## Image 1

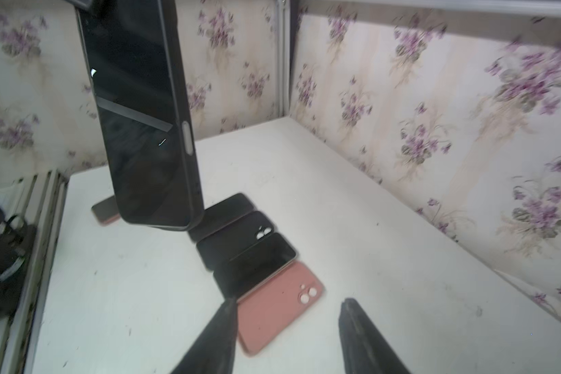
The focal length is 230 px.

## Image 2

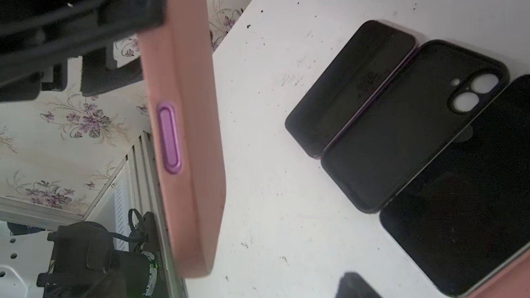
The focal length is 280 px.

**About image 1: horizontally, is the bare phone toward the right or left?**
Left

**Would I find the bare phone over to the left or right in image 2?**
Right

